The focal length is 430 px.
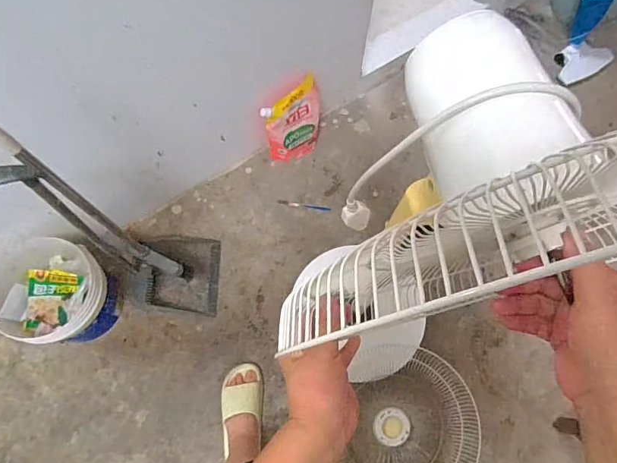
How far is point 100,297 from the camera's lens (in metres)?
1.063

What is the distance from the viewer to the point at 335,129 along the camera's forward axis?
1468 mm

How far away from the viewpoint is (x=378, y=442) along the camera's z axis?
3.656 ft

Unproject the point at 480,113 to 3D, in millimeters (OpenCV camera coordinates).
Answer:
(136, -93, 339)

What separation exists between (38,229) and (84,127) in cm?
33.9

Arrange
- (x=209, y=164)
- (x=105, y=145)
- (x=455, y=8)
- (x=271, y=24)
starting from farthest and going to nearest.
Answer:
(x=455, y=8)
(x=209, y=164)
(x=271, y=24)
(x=105, y=145)

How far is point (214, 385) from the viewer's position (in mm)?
1174

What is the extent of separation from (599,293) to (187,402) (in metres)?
1.097

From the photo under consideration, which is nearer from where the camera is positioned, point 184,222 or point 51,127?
point 51,127

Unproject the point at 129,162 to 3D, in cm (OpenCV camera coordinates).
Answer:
(-46.3, -17.7, 113.7)

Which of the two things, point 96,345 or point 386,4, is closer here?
point 96,345

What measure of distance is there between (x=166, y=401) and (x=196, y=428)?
0.351 feet

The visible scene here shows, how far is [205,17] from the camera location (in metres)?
1.054

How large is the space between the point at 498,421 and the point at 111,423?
1.022 m

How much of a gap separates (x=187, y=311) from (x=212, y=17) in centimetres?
76.3

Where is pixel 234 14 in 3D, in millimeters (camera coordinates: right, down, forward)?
(-184, -539, 1095)

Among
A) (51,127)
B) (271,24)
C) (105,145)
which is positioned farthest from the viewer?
(271,24)

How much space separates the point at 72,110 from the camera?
3.093 feet

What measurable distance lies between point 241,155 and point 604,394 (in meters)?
1.195

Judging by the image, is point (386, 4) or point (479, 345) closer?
point (479, 345)

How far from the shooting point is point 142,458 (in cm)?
109.9

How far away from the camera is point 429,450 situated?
1.103 meters

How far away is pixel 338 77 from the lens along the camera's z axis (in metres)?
1.348
